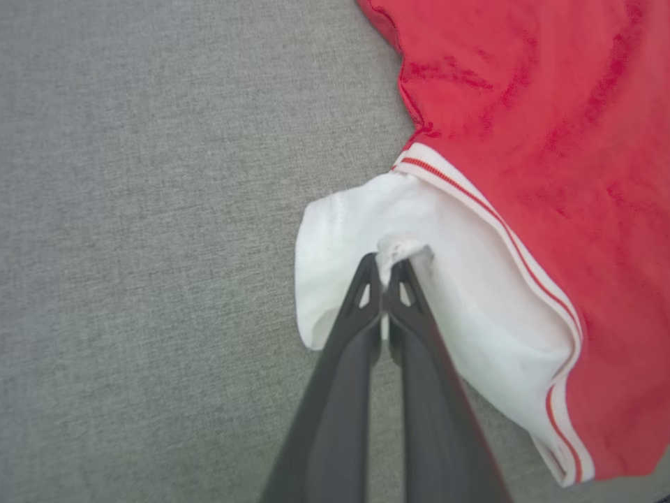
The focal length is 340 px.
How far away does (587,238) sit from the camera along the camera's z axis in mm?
149

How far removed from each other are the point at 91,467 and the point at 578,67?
0.278m

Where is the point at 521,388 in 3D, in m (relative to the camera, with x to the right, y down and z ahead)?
(0.073, 0.054, 0.127)

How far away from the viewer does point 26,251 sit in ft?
0.441

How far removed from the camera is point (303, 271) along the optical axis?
136mm

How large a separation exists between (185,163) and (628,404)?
21.3 cm

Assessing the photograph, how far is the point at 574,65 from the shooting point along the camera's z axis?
16.4 cm

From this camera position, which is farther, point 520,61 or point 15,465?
point 520,61

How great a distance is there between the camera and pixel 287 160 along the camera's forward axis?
0.148m

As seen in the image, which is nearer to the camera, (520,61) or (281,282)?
(281,282)

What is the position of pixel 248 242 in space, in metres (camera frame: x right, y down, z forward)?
(-0.034, -0.004, 0.140)

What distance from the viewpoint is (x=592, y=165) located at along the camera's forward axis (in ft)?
0.506

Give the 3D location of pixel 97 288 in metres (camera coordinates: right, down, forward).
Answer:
(-0.087, 0.013, 0.133)

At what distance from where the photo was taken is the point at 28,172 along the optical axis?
141mm

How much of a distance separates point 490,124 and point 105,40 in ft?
0.600

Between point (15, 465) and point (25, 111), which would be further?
point (25, 111)

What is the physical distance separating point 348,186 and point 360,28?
89 millimetres

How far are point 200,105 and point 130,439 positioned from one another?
13.3 centimetres

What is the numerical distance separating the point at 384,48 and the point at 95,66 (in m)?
0.133

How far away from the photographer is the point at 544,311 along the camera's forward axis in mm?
134

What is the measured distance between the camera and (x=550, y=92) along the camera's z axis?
0.159 m
